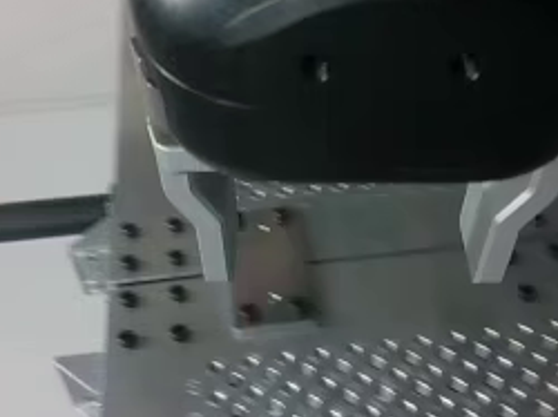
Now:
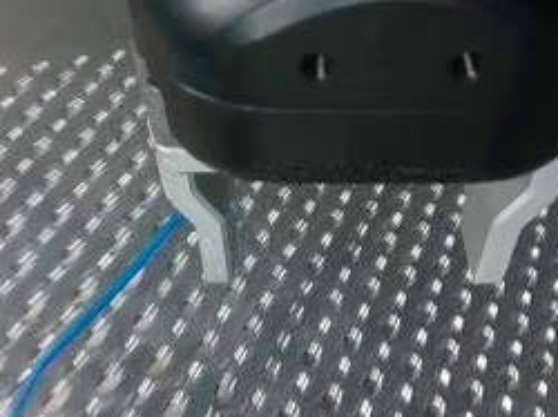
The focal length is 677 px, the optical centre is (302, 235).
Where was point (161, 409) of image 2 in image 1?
out of view
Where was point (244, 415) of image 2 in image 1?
out of view
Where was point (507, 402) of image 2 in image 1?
out of view
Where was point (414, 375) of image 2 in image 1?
out of view
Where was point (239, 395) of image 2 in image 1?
out of view
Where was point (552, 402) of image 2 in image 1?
out of view
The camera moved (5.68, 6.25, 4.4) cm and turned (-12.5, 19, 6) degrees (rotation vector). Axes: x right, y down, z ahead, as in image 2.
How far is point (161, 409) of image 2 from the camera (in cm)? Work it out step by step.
Match in image 1: out of view, so can't triangulate
Depth by eye ~ 26.5 cm
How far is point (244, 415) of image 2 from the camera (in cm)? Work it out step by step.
Match in image 1: out of view, so can't triangulate
Depth by eye ~ 27.0 cm
